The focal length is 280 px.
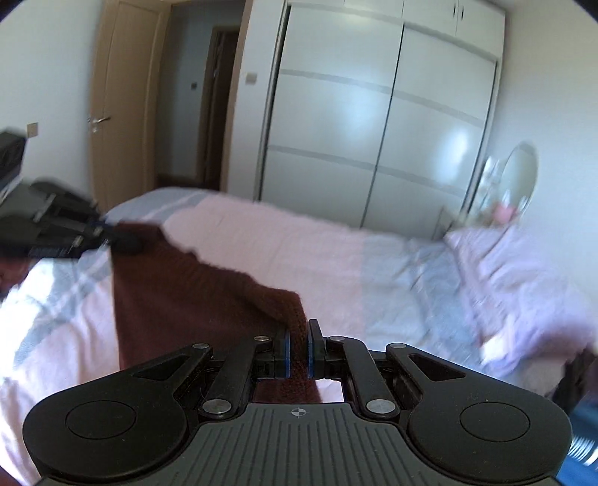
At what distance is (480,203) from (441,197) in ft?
1.12

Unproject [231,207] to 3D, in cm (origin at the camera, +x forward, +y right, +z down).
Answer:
(127.8, -33.1, -24.4)

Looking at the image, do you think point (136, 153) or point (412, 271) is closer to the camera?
point (412, 271)

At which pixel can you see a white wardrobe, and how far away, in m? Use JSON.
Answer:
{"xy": [374, 112], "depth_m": 1.842}

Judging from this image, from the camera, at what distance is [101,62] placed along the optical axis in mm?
1153

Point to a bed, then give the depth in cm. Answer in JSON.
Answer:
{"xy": [262, 247], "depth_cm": 105.9}

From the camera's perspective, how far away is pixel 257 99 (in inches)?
75.96

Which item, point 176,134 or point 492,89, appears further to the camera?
point 176,134

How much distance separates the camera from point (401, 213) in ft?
6.95

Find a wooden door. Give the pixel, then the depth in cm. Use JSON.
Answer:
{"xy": [123, 105], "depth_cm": 154.1}

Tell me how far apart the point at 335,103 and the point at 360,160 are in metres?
0.48

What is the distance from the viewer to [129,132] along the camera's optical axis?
172.0cm

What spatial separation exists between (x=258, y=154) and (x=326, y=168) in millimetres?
559

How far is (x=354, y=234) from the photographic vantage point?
1.26 metres

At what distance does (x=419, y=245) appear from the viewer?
122.9cm

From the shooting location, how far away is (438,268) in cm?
105.0

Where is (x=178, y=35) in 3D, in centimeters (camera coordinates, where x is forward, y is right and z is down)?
(241.9, -155.6, -283.2)

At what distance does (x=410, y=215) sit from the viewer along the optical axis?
82.97 inches

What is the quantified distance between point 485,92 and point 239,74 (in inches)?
78.46

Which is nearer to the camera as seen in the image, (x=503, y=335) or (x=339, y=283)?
(x=503, y=335)
